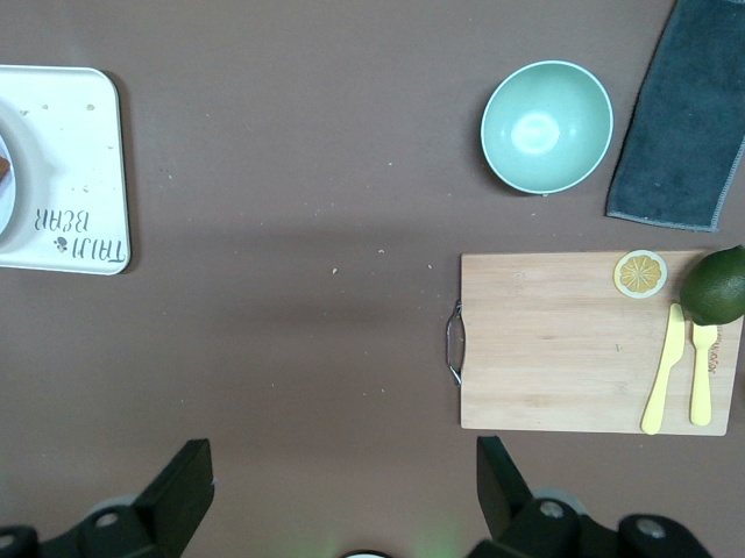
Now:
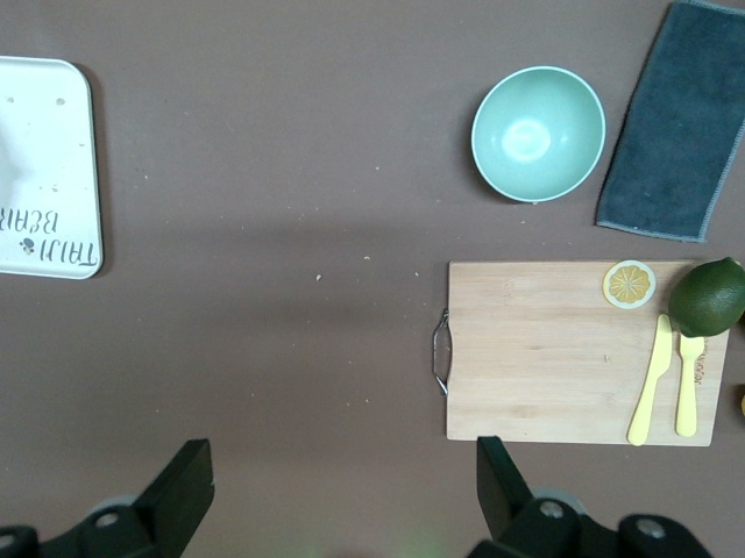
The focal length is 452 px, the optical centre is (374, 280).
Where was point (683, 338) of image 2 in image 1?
[696, 327]
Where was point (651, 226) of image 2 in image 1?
[661, 216]
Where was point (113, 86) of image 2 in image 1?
[139, 91]
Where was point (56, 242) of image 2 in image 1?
[87, 240]
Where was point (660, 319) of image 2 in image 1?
[672, 308]
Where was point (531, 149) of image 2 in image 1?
[540, 142]
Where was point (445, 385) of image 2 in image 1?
[458, 375]
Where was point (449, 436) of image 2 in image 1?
[464, 425]
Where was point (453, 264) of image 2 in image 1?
[465, 256]
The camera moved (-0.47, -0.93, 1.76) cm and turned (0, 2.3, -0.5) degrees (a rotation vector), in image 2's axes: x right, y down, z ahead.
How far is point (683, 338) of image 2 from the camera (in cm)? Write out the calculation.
Match in image 1: (696, 327)
Lens distortion: small
Corrected for the turn = (696, 327) rotated by (0, -2.3, 0.5) degrees = (669, 328)
Parallax in x = 669 - 683 = -14 px
Pixels from centre = 669 - 374 = 295 px
Depth = (focal length · move right - pixels from centre · move ahead) / parallax = (452 · (-0.47) - 295 · 1.76) / (-14) = (-212.44 - 519.2) / (-14) = -731.64 / (-14) = 52.3 cm
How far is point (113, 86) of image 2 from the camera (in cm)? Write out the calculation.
Match in image 1: (139, 91)
Lens distortion: small
Corrected for the turn = (139, 91) rotated by (0, -2.3, 0.5) degrees = (117, 85)
Parallax in x = 117 - 113 = 4 px, too small to triangulate
Depth ≈ 53.6 cm
